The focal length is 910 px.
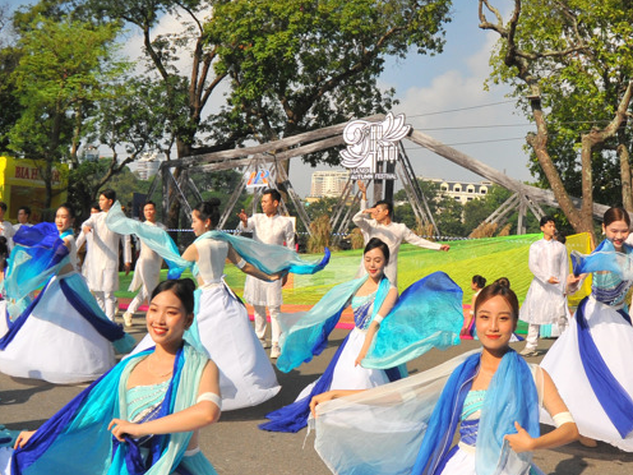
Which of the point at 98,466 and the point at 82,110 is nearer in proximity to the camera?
the point at 98,466

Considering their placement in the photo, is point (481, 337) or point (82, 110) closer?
point (481, 337)

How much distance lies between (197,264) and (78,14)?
1217 inches

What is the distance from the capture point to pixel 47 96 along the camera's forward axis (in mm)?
35805

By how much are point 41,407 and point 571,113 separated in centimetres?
2518

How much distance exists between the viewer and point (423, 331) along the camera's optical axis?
5.48m

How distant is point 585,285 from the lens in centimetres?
773

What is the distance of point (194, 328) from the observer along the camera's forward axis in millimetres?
7994

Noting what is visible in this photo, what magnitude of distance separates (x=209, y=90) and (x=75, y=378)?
92.9ft

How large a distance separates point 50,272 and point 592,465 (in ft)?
18.6

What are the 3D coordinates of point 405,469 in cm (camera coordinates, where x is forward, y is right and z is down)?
(438, 43, 114)

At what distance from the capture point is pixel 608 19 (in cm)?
2935

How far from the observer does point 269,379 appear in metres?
8.17

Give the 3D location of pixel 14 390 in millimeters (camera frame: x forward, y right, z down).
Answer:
(8972, -2913, 1482)

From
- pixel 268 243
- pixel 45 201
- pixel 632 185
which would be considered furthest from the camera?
pixel 45 201

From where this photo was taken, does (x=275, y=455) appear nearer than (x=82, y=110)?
Yes

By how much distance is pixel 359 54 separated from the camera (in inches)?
1384

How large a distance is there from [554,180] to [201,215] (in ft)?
61.4

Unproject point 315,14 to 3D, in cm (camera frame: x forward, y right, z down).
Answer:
(3432, 1, -832)

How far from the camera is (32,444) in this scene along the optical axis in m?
4.49

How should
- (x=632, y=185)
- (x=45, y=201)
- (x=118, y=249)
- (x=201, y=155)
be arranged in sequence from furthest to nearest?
(x=45, y=201)
(x=201, y=155)
(x=632, y=185)
(x=118, y=249)

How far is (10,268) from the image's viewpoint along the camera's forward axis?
31.0 ft

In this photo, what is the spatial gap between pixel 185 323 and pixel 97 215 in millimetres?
8187
